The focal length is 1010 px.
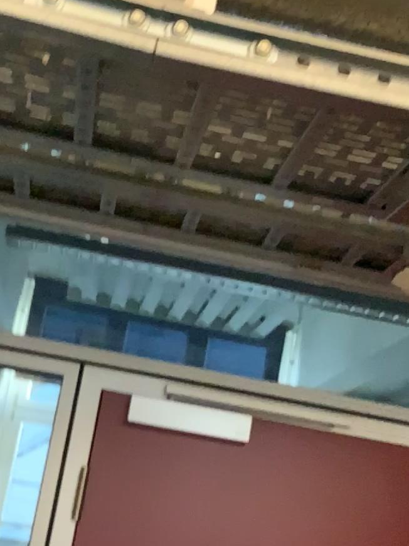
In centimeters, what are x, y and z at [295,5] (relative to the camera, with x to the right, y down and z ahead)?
(12, -34, 132)

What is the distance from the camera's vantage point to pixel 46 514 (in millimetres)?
2185

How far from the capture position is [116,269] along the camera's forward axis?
11.4ft

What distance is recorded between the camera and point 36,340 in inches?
95.4

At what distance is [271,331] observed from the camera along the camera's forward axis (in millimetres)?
3497

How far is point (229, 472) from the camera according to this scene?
2.26m

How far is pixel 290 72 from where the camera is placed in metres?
1.20

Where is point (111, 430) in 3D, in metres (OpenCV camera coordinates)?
(-0.21, 0.35, 2.24)

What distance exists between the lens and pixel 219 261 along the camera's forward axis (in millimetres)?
1906

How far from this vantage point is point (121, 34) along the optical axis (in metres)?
1.18

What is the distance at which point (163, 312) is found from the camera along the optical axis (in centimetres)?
345
